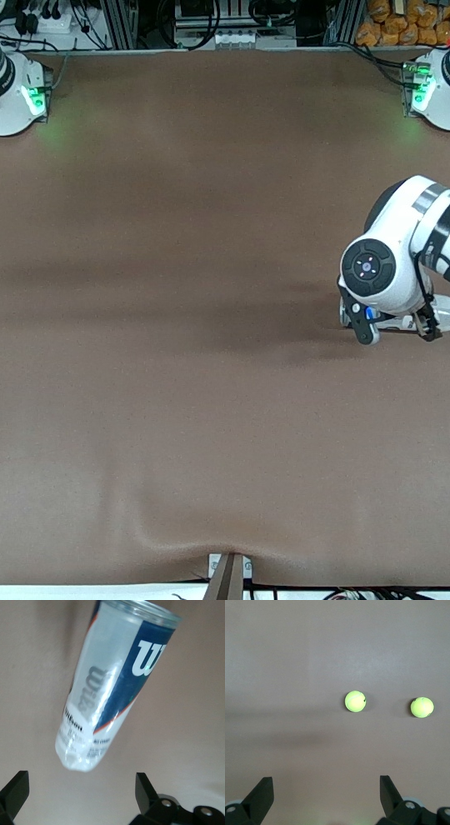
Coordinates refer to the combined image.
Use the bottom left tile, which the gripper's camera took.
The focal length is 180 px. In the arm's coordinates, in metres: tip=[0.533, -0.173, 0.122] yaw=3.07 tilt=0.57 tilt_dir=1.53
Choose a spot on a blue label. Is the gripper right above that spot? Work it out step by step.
Blue label: pixel (117, 685)
Going straight down, the gripper lands at: (83, 738)
Gap right in the image ~ 0.034 m
Gap up in the image ~ 0.070 m
Image right, in the arm's axes = (cos(yaw), sin(yaw)) = (cos(3.07), sin(3.07)) = (-0.997, 0.072)
Image up, in the arm's axes = (-sin(yaw), cos(yaw)) = (-0.072, -0.997)
Move = gap right * image right + gap up * image up = 0.034 * (-0.997, 0.072) + 0.070 * (-0.072, -0.997) = (-0.039, -0.067) m
Target = tip + move = (0.533, -0.173) + (-0.039, -0.067) = (0.494, -0.240) m
Length of the move = sqrt((-0.039)**2 + (-0.067)**2) = 0.078 m
Lined up (within 0.02 m)? 0.078 >= 0.02, so no
